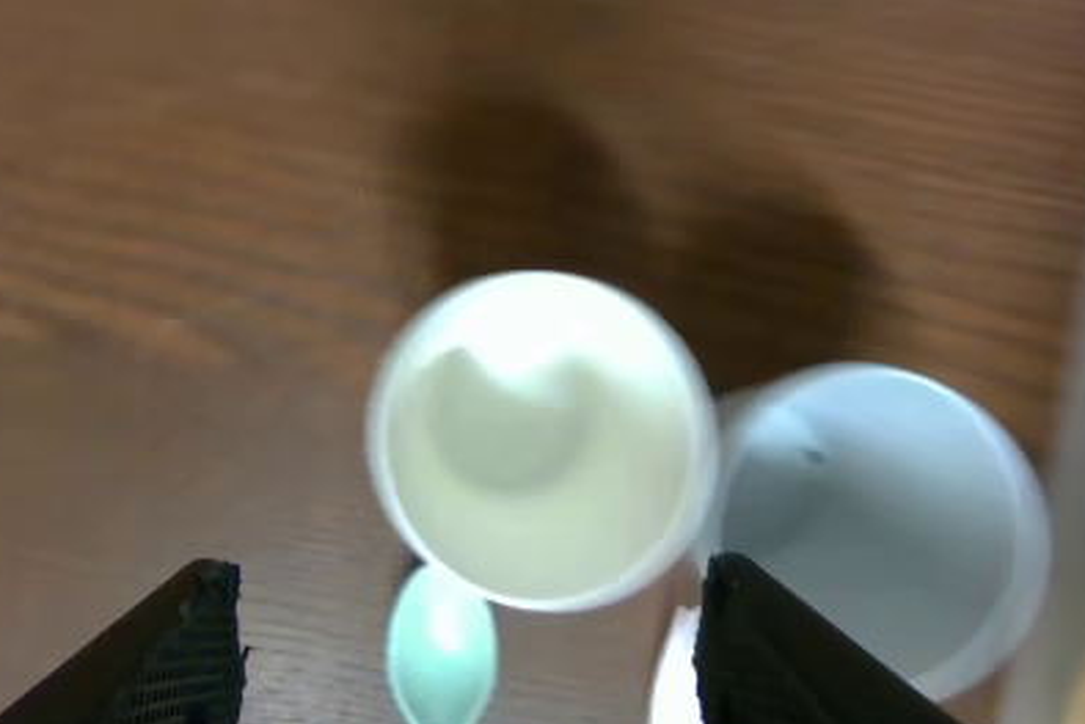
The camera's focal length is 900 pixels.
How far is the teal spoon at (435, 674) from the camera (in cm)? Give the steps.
Real size ~ 3.3 cm
Edges: (389, 674), (497, 674)
Apparent size = 497 - 389 = 108 px
Distance from the camera = focal length * real size / apparent size = 900 * 3.3 / 108 = 27.5 cm
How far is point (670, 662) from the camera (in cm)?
28.0
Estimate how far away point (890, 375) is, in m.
0.206
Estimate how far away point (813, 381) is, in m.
0.207
